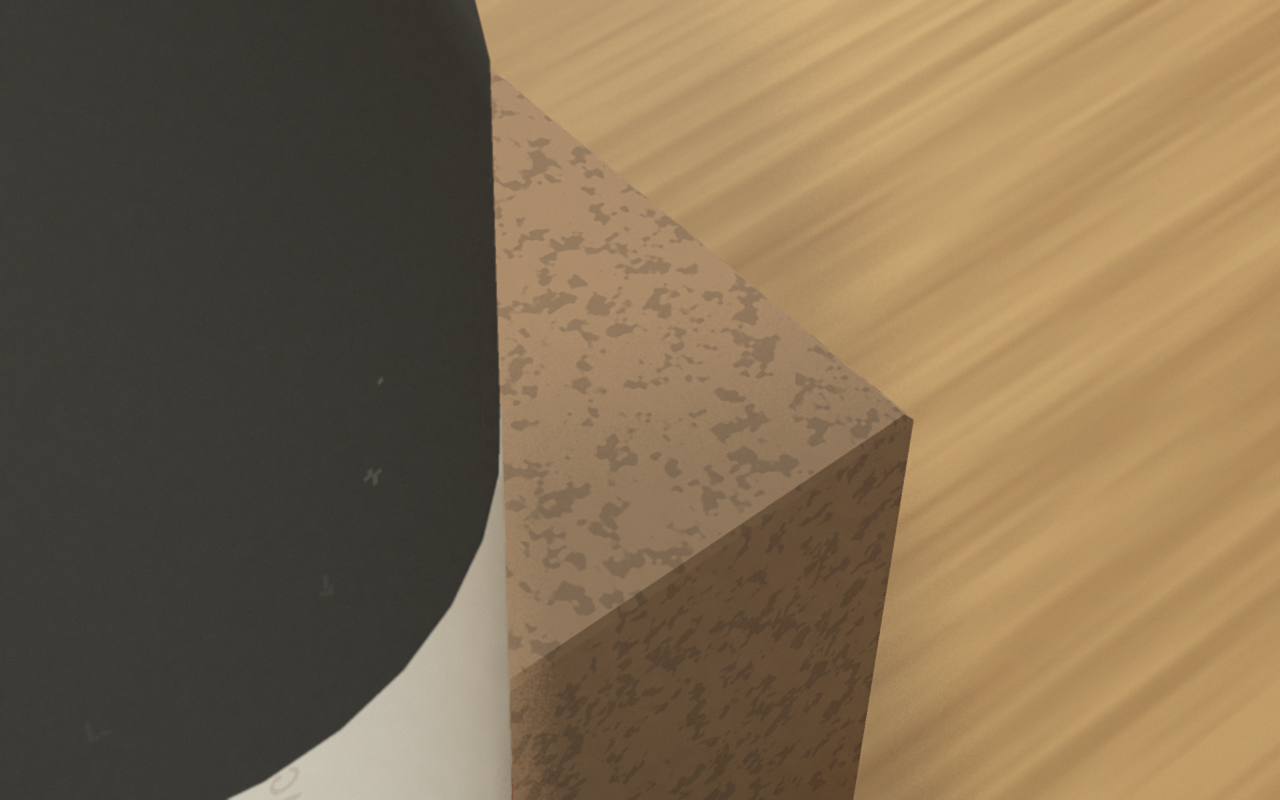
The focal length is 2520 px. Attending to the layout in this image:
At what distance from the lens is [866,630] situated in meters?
0.312

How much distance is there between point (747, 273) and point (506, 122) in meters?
0.110

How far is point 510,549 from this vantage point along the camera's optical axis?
0.887 ft

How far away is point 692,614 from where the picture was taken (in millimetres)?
277

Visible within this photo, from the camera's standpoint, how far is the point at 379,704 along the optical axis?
181 mm

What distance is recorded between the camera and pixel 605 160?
0.436 meters

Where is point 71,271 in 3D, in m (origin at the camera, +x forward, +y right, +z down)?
(0.140, -0.032, -0.007)

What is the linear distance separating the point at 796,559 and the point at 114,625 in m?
0.141

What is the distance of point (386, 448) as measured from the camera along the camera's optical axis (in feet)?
0.536

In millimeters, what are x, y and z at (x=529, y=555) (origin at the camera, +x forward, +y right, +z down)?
(270, -12, 17)

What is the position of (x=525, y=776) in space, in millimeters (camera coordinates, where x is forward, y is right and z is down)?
(273, -12, 41)

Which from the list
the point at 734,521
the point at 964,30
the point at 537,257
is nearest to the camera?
the point at 734,521

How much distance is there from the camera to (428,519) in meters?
0.175

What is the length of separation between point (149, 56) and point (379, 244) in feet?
0.070

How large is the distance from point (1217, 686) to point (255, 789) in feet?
0.723

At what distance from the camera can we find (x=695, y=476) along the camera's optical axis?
27.8 centimetres

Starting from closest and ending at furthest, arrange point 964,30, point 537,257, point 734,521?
point 734,521 → point 537,257 → point 964,30

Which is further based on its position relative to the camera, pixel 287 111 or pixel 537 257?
pixel 537 257

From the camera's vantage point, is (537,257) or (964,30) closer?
(537,257)

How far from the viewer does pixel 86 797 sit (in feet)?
0.547

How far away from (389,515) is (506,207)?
5.53 inches

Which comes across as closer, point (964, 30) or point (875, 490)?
point (875, 490)

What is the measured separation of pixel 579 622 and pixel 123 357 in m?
0.126
